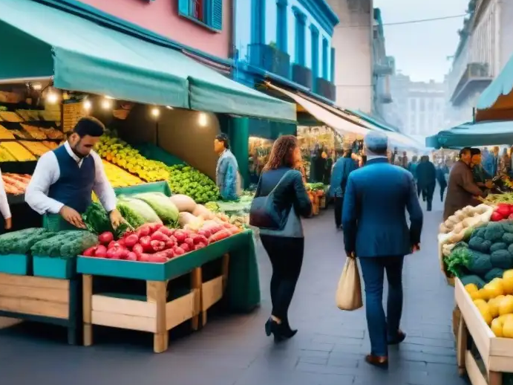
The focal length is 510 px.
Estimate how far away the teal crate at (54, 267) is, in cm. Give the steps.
Endpoints: (32, 266), (75, 269)
Physical size: about 38.1 cm
Apparent size = sqrt((75 - 32)^2 + (269 - 266)^2) = 43 px
Distance = focal length * physical size / apparent size = 510 * 38.1 / 43 = 451.9 cm
